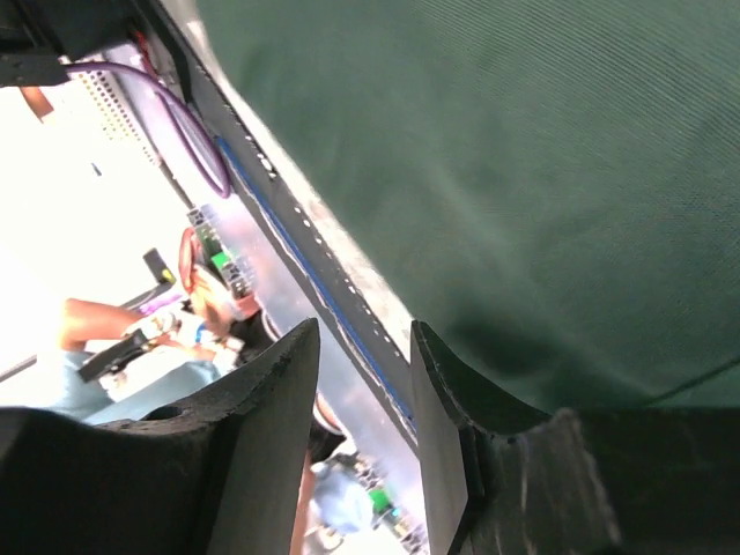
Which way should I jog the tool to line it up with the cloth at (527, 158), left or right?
Right, judging by the image.
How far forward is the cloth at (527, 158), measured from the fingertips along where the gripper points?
Close to 6 mm.
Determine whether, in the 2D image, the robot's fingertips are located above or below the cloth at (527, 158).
The robot's fingertips appear below the cloth at (527, 158) in the 2D image.
